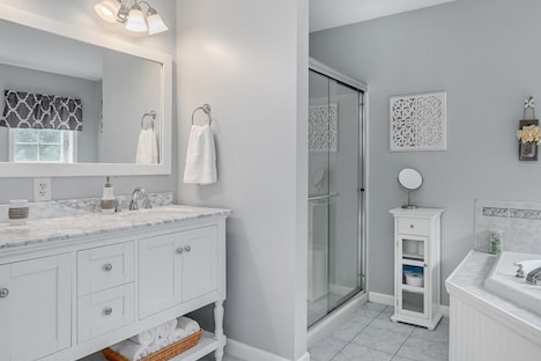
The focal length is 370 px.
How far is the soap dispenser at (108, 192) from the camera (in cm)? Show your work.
Edge pixels: (108, 176), (108, 211)
Real size ≈ 20.7 cm
Apparent size = 211 - 176 = 35 px
Distance from the camera = focal length * real size / apparent size = 370 * 20.7 / 35 = 218.8 cm
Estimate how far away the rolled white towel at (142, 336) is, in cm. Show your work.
Edge pixels: (128, 340), (155, 331)
Real size ≈ 14.6 cm
Apparent size = sqrt((155 - 128)^2 + (340 - 331)^2) = 28 px
Distance from the camera = focal length * real size / apparent size = 370 * 14.6 / 28 = 192.9 cm
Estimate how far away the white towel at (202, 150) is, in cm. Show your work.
Edge pixels: (201, 125), (201, 185)
Real size ≈ 38.6 cm
Apparent size = 185 - 125 = 60 px
Distance from the camera = focal length * real size / apparent size = 370 * 38.6 / 60 = 238.0 cm
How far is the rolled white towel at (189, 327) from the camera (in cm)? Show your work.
Edge pixels: (176, 327), (200, 327)
Real size ≈ 14.1 cm
Apparent size = 200 - 176 = 24 px
Distance from the camera = focal length * real size / apparent size = 370 * 14.1 / 24 = 217.4 cm
